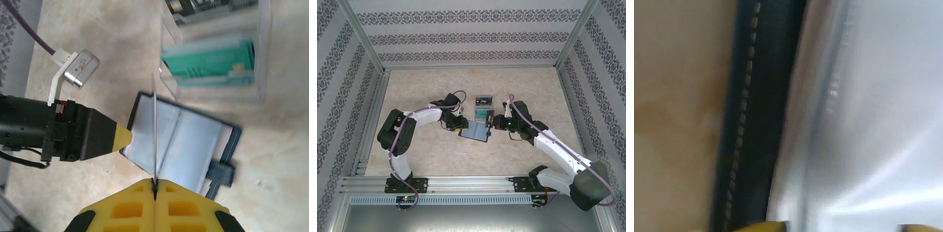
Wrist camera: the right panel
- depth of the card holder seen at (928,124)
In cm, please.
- Its depth is about 10.2 cm.
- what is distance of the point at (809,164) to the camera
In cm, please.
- 9.2 cm, roughly.
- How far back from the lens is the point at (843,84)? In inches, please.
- I'd say 3.4 in.
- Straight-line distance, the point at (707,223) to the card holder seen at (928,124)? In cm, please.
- About 6.2 cm apart.
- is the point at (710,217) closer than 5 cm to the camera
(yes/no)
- no
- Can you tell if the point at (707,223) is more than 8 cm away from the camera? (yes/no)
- yes
